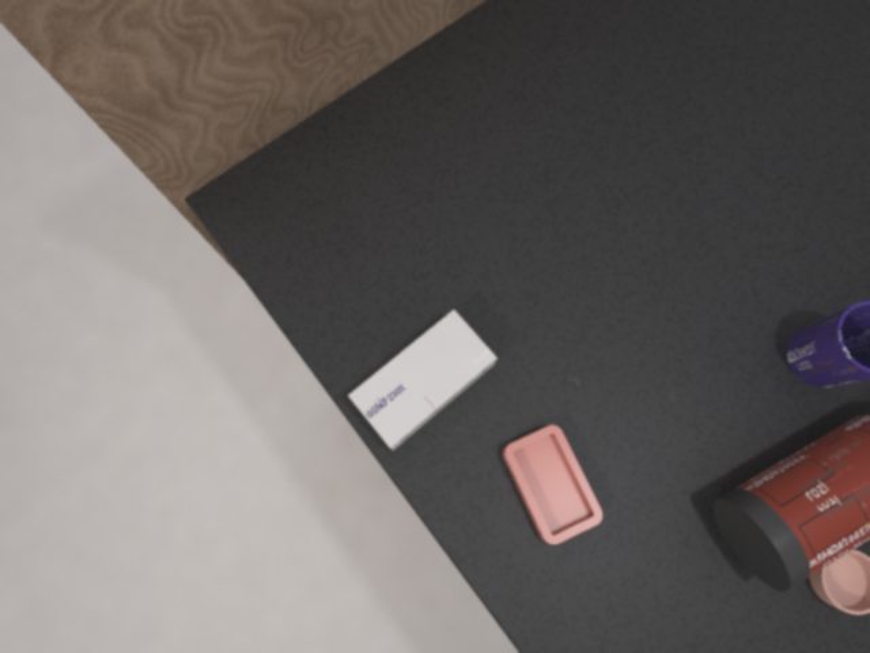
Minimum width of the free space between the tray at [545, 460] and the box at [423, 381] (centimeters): 5.2
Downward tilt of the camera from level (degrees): 75
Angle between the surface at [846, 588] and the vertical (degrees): 90
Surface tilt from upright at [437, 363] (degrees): 90
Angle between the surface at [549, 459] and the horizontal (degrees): 0
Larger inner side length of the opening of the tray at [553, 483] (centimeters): 6.3
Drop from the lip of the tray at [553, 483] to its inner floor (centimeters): 1.0
